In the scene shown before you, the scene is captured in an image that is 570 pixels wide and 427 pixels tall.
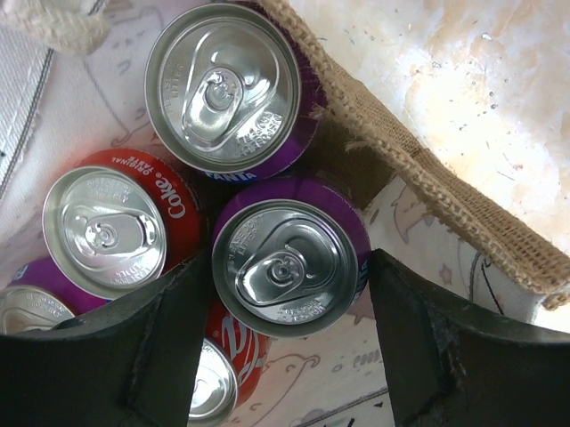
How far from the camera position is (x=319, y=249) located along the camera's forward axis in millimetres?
123

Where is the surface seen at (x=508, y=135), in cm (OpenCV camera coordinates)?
(13.2, -4.7, 20.7)

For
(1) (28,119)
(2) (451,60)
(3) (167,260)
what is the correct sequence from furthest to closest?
1. (2) (451,60)
2. (3) (167,260)
3. (1) (28,119)

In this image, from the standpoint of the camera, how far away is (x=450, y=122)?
21.0 cm

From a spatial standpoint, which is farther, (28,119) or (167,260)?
(167,260)

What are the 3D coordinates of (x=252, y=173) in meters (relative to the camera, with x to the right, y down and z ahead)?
(-0.013, -0.014, 0.125)

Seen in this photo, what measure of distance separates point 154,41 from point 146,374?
110mm

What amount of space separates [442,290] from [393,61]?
0.158m

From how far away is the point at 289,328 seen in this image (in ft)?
0.426

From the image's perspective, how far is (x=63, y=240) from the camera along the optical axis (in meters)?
0.137

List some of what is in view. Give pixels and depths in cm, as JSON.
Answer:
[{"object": "purple can", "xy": [289, 267], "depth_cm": 12.3}, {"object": "red Coke can", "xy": [107, 236], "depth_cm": 13.2}]

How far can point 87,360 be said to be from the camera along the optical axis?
0.188 feet

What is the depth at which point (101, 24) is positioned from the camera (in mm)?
97

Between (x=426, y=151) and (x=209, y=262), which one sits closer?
(x=209, y=262)

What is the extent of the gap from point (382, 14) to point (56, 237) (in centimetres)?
20.4

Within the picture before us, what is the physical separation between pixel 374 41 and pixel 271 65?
0.124 metres

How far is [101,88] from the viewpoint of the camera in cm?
12.4

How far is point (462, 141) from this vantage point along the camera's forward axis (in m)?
0.212
